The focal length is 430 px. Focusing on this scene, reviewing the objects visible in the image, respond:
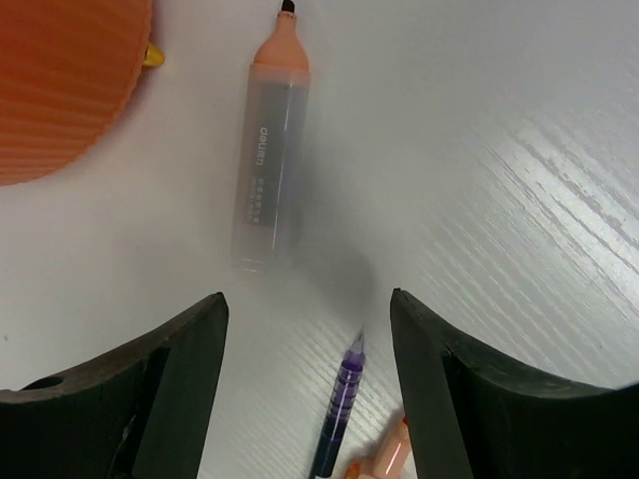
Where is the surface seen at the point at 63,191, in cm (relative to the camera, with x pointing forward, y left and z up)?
(19.4, 11.7, 2.2)

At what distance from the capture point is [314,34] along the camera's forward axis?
0.161m

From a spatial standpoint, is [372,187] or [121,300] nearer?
[372,187]

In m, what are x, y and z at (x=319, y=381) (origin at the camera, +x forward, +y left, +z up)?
(0.181, 0.000, -0.061)

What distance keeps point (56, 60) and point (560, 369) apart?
0.646 ft

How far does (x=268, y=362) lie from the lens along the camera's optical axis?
7.27 inches

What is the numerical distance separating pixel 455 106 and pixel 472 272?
0.062 metres

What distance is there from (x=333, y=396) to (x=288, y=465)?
43 millimetres

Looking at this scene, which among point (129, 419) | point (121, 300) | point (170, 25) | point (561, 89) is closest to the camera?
point (129, 419)

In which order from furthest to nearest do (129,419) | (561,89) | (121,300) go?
(121,300)
(561,89)
(129,419)

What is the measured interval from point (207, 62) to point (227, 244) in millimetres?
74

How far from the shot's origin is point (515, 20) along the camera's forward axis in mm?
147

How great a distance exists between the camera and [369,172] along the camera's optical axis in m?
0.164

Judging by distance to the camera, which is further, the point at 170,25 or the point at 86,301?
the point at 86,301

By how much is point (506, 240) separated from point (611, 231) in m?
0.036

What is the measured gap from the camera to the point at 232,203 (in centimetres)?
17.7

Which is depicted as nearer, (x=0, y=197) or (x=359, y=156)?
(x=359, y=156)

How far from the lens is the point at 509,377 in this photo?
0.237 ft

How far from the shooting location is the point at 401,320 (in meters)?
0.129

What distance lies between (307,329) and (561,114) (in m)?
0.126

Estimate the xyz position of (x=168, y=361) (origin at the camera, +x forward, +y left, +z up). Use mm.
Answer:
(92, 33, -27)

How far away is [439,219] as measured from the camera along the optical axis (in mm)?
161

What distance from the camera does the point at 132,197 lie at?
0.187 m
